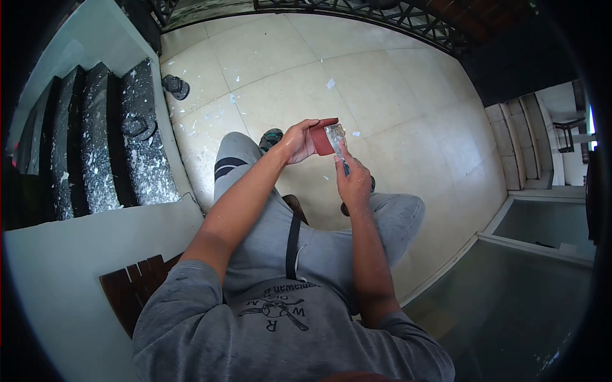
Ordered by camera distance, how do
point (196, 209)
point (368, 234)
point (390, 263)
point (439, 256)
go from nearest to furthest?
point (368, 234)
point (390, 263)
point (196, 209)
point (439, 256)

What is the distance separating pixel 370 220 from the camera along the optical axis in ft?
1.478

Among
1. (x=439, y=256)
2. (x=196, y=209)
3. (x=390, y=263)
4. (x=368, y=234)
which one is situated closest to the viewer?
(x=368, y=234)

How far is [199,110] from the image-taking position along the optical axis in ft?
3.278

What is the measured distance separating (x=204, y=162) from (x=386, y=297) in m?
1.066

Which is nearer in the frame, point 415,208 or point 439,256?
point 415,208

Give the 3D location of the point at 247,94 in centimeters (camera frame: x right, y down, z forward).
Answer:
(-32.5, -60.3, 102.0)

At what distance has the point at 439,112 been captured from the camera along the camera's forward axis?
1.206 meters

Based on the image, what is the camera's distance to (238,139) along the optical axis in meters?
0.483

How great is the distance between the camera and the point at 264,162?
44.1 centimetres

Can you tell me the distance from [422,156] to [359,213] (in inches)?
41.77

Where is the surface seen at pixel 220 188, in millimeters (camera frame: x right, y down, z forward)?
(-212, -19, 477)

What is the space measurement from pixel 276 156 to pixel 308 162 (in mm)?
659

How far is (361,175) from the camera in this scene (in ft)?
1.483

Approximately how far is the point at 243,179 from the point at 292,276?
25.9 cm

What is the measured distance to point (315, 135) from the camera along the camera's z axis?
494 millimetres

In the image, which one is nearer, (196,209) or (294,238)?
(294,238)

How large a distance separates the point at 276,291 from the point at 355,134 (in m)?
0.977

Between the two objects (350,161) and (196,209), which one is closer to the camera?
(350,161)

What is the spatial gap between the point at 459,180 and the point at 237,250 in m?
1.648

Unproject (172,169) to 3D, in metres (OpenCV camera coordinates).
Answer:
(-0.658, -0.134, 0.829)

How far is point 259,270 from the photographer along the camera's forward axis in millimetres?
450

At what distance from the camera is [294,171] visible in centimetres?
108.2
